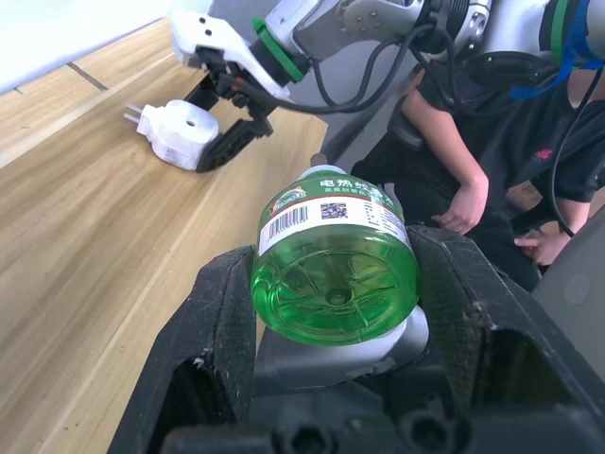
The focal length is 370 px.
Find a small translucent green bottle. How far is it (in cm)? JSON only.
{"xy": [335, 273], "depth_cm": 9.1}
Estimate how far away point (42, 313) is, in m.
0.218
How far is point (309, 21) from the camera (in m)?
0.289
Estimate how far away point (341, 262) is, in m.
0.089
